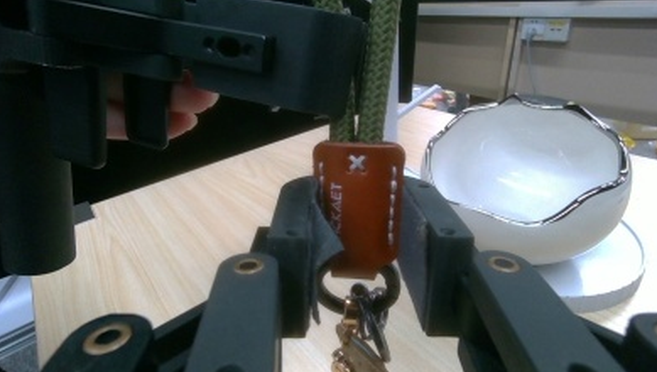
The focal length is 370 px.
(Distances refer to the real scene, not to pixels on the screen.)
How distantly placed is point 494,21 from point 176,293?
1599mm

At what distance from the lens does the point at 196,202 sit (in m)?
0.400

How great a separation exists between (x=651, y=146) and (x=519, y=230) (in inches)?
81.76

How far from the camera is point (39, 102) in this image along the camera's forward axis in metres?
0.123

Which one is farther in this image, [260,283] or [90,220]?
[90,220]

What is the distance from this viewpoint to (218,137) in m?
0.621

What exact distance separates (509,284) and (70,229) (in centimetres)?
16.3

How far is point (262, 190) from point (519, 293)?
37.3 cm

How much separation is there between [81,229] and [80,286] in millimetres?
95

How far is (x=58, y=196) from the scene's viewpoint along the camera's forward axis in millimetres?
141

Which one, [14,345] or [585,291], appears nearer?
[585,291]

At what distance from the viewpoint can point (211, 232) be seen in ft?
1.151

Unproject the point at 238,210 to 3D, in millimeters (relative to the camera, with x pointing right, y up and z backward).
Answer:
(-94, -26, -383)

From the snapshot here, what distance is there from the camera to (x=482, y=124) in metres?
0.302

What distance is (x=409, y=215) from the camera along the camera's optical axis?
8.6 cm

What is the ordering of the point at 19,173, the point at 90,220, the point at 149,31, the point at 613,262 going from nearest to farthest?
the point at 149,31
the point at 19,173
the point at 613,262
the point at 90,220

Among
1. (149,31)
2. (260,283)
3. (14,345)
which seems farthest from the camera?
(14,345)

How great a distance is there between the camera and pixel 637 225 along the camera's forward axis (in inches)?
12.73

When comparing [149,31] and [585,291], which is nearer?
[149,31]

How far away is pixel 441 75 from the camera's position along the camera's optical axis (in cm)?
171.5

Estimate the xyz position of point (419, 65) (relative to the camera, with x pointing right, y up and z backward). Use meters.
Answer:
(0.438, 0.581, -1.765)

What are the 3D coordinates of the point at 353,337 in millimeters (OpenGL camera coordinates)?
(6, -37, -90)

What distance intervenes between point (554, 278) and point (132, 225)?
372 millimetres
